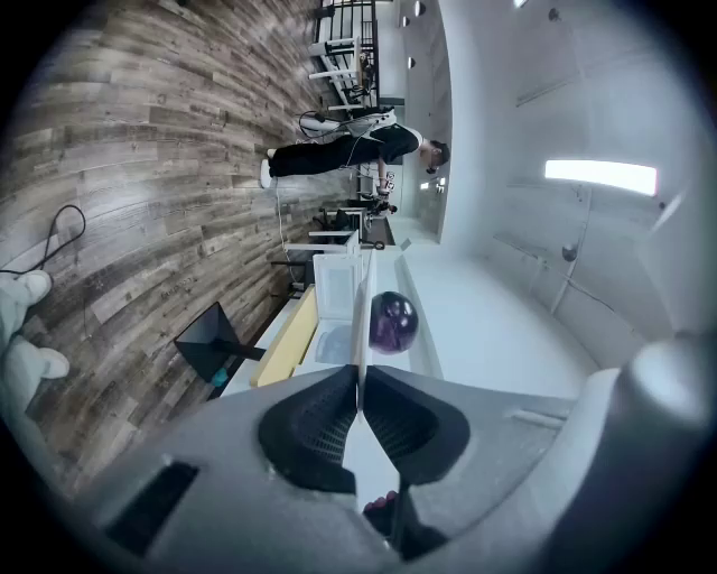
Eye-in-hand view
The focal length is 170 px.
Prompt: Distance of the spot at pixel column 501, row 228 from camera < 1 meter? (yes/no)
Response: No

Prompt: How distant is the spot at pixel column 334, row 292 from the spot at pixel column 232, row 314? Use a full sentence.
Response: The vector from the spot at pixel column 232, row 314 to the spot at pixel column 334, row 292 has a length of 0.89 meters.

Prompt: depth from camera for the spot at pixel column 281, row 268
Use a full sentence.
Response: In camera coordinates, the spot at pixel column 281, row 268 has a depth of 1.80 meters.

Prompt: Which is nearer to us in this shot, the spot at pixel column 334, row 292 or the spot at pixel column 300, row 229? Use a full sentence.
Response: Looking at the spot at pixel column 334, row 292 and the spot at pixel column 300, row 229, what sits nearer the lens is the spot at pixel column 334, row 292.

